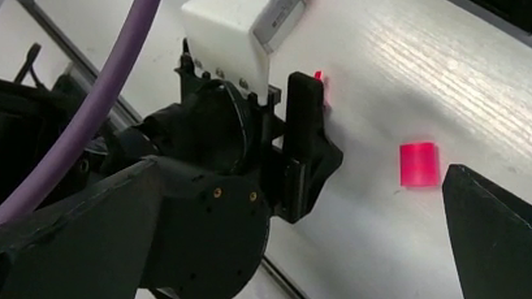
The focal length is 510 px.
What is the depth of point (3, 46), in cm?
67.0
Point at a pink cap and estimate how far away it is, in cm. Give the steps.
Position in the image: (419, 156)
Opposite edges: (420, 143), (420, 186)
Span in pixels = 186 - 143 = 43 px
True span ≈ 3.0 cm
Depth = focal length · true span / span in pixels = 510 · 3.0 / 43 = 35.6 cm
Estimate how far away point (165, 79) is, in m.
0.517
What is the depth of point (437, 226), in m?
0.358
